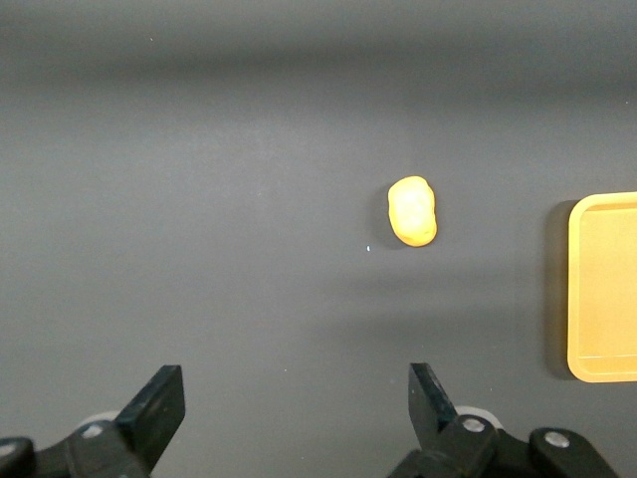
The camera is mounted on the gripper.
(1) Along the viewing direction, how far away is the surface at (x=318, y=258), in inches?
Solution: 22.0 in
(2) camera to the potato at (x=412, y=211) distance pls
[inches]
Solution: 19.7 in
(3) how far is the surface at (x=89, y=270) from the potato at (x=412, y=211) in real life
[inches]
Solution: 18.8 in
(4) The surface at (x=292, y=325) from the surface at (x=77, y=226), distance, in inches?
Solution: 13.7 in
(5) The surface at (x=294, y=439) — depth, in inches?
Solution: 23.3 in
